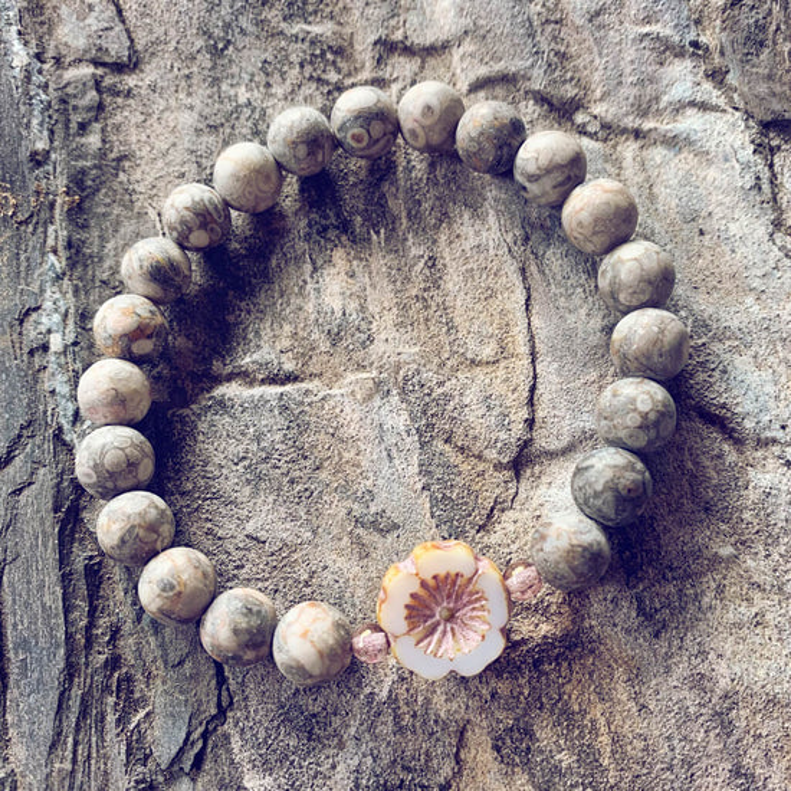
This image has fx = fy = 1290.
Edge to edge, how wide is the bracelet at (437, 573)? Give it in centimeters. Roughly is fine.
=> Approx. 6 centimeters.
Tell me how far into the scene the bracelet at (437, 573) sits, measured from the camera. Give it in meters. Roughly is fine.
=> Approx. 0.13 meters.
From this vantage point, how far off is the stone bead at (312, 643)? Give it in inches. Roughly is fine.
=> Approx. 5 inches.
